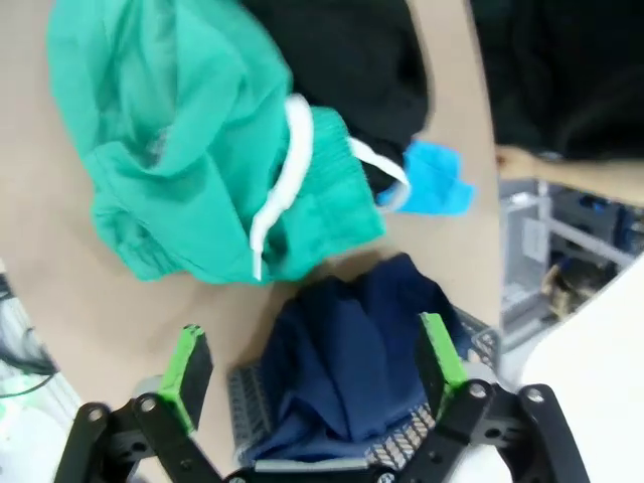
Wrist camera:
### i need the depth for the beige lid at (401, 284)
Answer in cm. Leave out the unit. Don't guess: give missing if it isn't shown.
missing

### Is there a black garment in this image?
yep

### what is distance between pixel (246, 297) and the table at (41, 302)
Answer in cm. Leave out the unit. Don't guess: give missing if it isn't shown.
22.7

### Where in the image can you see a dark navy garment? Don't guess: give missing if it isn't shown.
(352, 342)

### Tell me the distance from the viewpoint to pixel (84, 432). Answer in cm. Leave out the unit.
7.4

